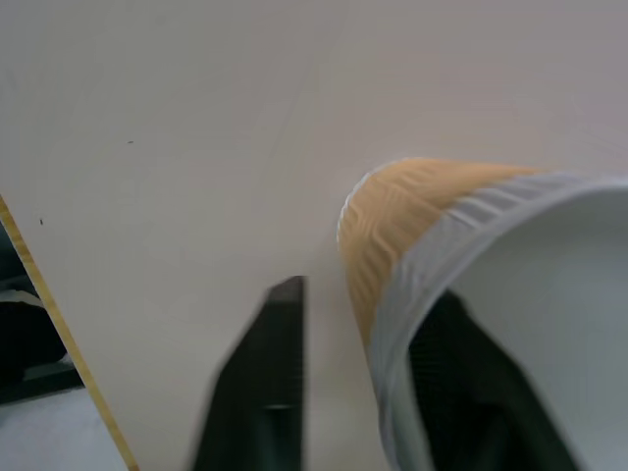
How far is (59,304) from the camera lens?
151 mm

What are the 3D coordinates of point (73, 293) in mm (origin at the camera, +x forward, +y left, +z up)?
(150, 92, -23)

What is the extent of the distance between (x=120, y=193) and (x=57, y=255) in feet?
0.11

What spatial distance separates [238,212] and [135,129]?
0.05m

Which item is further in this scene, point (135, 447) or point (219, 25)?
point (135, 447)

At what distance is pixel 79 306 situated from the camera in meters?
0.15

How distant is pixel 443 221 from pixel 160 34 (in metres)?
0.11

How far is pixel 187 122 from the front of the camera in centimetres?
13.4

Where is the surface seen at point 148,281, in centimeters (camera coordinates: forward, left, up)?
(15.3, 6.4, -1.8)

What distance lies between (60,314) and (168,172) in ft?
0.24

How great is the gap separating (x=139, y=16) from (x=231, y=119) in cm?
4.1

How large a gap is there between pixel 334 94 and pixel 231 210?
0.187 feet

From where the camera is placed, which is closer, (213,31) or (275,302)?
(275,302)

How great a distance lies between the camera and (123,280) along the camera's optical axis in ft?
0.49

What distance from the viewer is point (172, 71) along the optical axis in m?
0.13

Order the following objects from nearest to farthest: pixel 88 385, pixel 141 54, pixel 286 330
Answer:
pixel 286 330 < pixel 141 54 < pixel 88 385

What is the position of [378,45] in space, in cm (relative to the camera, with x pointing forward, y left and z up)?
(13.4, -2.4, 6.6)

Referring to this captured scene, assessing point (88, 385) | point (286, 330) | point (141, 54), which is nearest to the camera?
point (286, 330)

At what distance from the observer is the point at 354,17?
0.13 m

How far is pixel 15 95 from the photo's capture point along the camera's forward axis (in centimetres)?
12.1

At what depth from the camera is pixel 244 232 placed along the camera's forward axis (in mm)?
151

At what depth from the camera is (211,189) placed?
14.4cm

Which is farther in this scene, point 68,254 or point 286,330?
point 68,254
